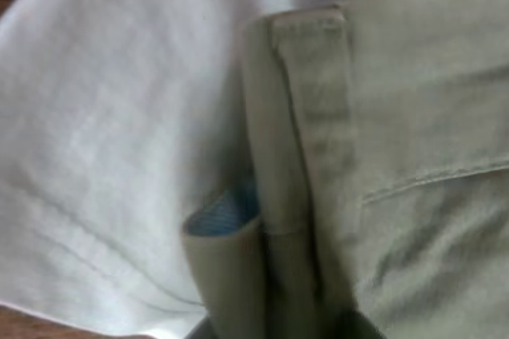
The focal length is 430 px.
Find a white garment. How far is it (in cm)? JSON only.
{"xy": [20, 185], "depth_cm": 8.2}
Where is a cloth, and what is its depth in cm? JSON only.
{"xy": [481, 141], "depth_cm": 9.7}
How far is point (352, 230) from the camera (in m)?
0.09
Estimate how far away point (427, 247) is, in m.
0.10
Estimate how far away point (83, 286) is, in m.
0.09
